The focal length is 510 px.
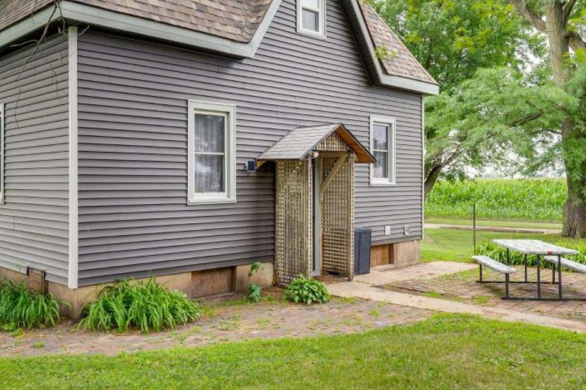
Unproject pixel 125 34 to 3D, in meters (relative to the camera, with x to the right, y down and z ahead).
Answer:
(-2.57, -2.47, 7.23)

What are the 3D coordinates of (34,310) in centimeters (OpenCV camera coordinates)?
(-372, 165, 684)

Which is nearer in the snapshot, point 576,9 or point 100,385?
point 100,385

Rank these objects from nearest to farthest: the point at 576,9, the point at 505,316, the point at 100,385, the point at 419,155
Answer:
1. the point at 100,385
2. the point at 505,316
3. the point at 419,155
4. the point at 576,9

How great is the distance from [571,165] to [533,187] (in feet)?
38.9

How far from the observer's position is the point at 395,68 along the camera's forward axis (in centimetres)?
1309

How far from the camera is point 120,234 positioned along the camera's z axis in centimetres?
739

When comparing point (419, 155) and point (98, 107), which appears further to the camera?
point (419, 155)

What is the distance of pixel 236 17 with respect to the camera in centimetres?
891

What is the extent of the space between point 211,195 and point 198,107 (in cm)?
154

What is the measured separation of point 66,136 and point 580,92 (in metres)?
17.4

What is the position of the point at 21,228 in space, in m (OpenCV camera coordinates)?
(-4.53, 0.57, 7.82)

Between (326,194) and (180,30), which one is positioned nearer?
(180,30)

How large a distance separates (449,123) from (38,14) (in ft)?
53.7

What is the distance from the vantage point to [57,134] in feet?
22.8

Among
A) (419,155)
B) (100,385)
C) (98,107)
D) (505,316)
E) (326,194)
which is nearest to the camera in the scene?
(100,385)

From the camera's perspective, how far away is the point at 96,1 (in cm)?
651

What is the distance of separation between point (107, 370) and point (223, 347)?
1.43 meters

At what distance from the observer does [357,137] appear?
1231cm

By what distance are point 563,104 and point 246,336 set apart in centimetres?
1527

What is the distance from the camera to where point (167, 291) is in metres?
7.53

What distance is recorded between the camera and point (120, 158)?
7322mm

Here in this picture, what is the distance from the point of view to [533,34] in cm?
2441
